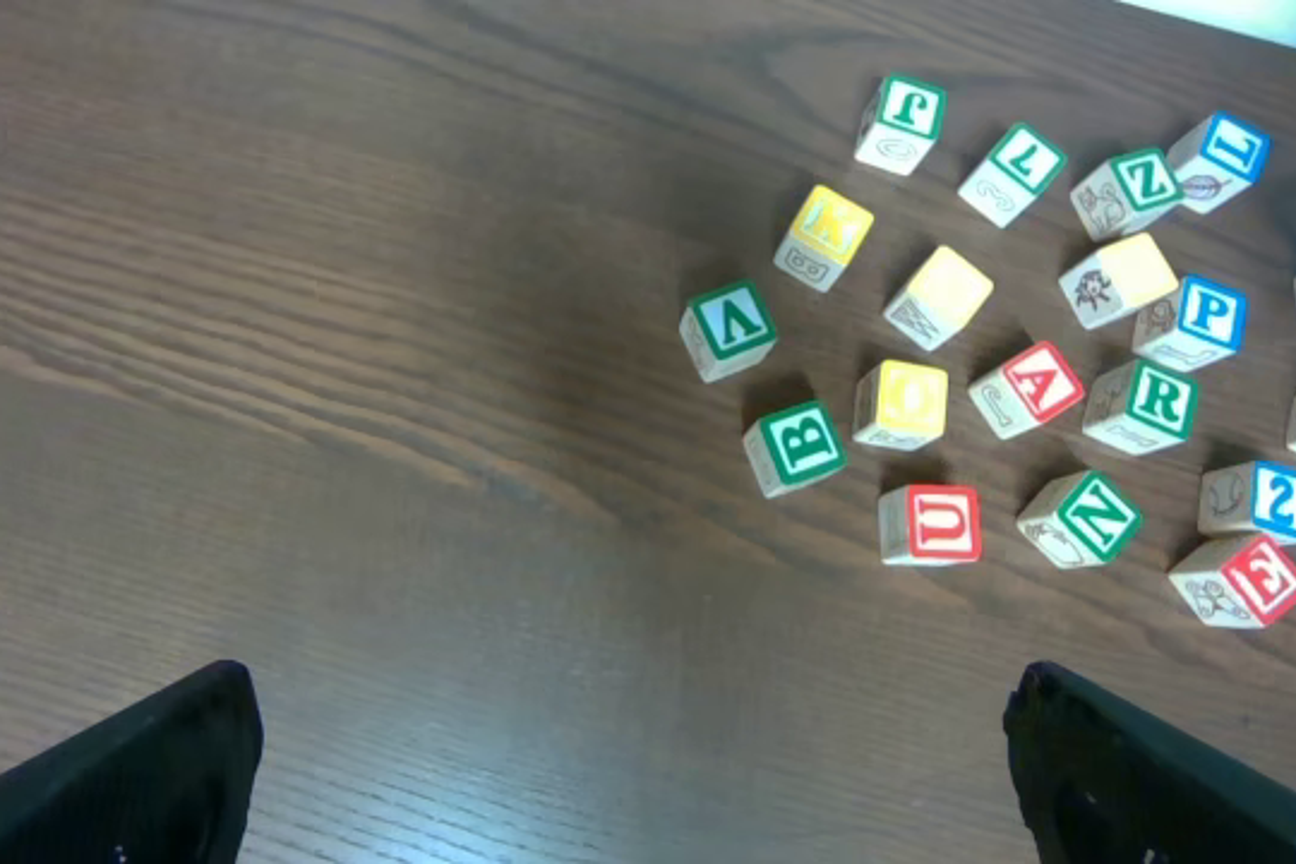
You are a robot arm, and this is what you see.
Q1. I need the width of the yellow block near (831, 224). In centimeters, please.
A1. I'd estimate 3.0 cm.

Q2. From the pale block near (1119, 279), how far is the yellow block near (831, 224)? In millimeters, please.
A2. Best guess: 135 mm.

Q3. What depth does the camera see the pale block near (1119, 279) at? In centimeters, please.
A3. 35.2 cm or so.

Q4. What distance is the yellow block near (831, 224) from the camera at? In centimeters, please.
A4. 34.7 cm, roughly.

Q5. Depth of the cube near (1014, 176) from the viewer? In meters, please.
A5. 0.362 m from the camera.

